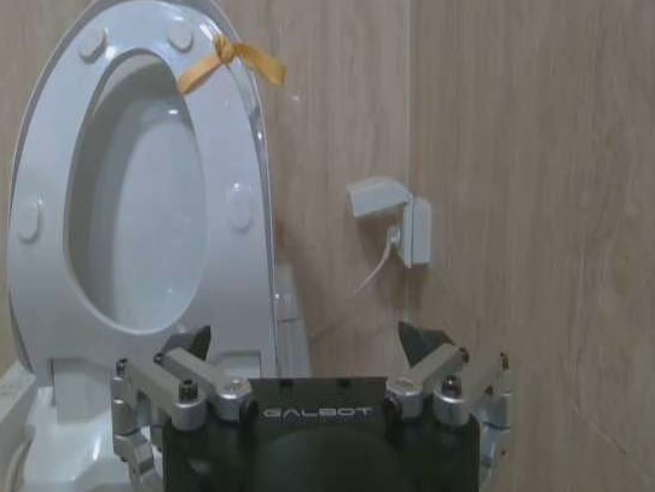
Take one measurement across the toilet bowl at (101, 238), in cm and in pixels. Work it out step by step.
True size ≈ 36.4 cm
Endpoints: (7, 242), (271, 232)
Size in the image = √((271 - 7)² + (242 - 232)²) = 264 px
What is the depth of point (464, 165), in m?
0.61
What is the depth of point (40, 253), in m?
0.54
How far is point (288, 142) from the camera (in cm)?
89.1
